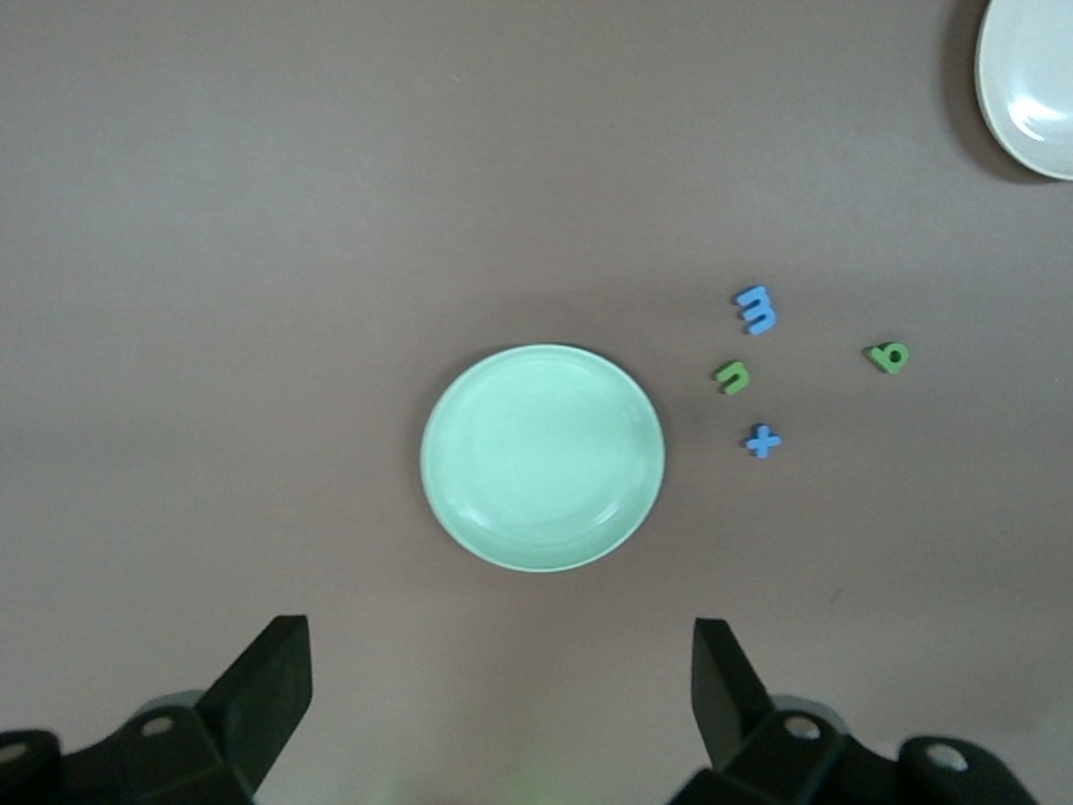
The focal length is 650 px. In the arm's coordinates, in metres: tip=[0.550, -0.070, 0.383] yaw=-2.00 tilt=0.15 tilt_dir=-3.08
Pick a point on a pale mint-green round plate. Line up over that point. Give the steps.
Pale mint-green round plate: at (542, 445)
Going straight down, the gripper lands at: (495, 381)
Error right in the picture ≈ 0.039 m
Error up in the picture ≈ -0.058 m
Picture right, in the arm's axes = (cos(yaw), sin(yaw)) = (cos(-2.00), sin(-2.00)) = (-0.416, -0.909)
Picture up, in the arm's axes = (-sin(yaw), cos(yaw)) = (0.909, -0.416)
Move = error right × picture right + error up × picture up = 0.039 × (-0.416, -0.909) + (-0.058) × (0.909, -0.416) = (-0.069, -0.011) m
New position = tip + move = (0.550, -0.070) + (-0.069, -0.011) = (0.481, -0.081) m
Length of the move = √((-0.069)² + (-0.011)²) = 0.070 m
Lined up before moving (within 0.02 m)? 0.070 ≥ 0.02, so no
